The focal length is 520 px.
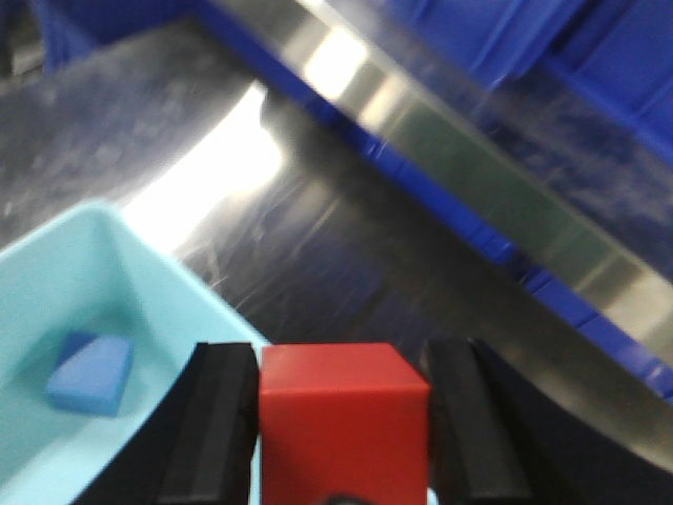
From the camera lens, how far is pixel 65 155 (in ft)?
1.30

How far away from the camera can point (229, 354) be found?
104 millimetres

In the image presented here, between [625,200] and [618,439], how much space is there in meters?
0.19

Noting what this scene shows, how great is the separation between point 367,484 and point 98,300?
25.3cm

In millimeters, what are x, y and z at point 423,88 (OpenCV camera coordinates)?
(67, -116, 410)

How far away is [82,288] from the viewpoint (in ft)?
0.96

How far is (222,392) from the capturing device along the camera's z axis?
0.09 m

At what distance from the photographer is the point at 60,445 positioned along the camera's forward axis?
11.43 inches

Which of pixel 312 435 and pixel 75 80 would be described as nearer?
pixel 312 435

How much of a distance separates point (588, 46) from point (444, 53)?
141 mm

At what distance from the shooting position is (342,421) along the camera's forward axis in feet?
0.33

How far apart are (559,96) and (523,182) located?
0.17m

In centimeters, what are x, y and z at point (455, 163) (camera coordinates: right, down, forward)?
(9.2, -5.7, 40.7)

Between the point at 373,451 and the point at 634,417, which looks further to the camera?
the point at 634,417

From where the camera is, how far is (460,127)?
396 millimetres

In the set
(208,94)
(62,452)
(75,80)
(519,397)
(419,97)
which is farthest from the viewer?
(208,94)

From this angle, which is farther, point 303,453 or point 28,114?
point 28,114

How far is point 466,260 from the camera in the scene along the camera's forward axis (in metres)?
0.46

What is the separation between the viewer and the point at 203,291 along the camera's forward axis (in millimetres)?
260

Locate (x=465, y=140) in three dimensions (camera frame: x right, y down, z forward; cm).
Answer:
(9.7, -7.3, 39.5)

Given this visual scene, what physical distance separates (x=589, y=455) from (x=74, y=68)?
492 millimetres

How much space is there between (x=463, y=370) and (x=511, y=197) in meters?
0.32

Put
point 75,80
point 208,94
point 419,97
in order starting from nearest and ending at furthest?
point 419,97
point 75,80
point 208,94
